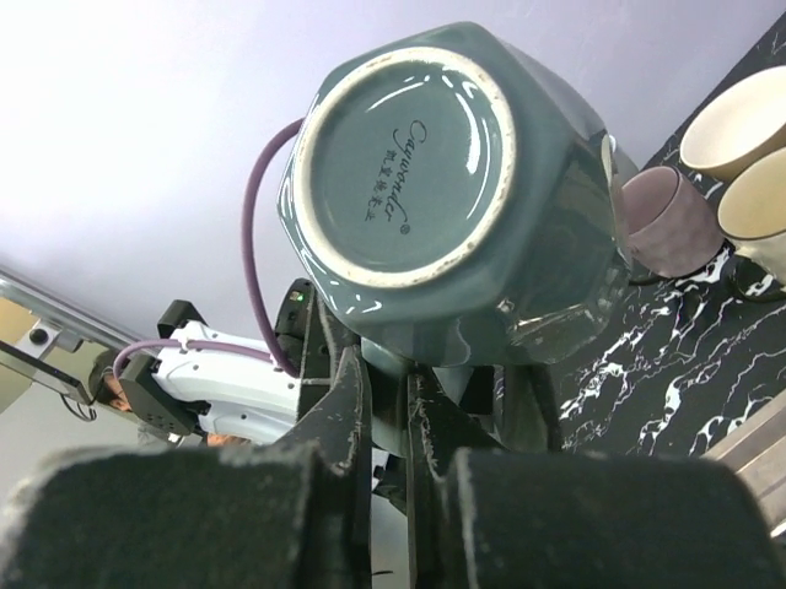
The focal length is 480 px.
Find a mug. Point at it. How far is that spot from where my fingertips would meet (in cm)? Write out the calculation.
Where the fingertips would meet: at (392, 362), depth ≈ 14.9 cm
Mug: at (451, 215), depth ≈ 8.2 cm
Forward = object depth − fingertip depth = 8.2 − 14.9 = -6.7 cm
Right of the fingertips ≈ 1.1 cm
Down from the fingertips ≈ -3.4 cm
Straight-line distance = √(forward² + right² + down²) = √((-6.7)² + 1.1² + (-3.4)²) = 7.6 cm
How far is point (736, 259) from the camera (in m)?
0.454
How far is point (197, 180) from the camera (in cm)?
69.3
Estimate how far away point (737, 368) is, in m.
0.397
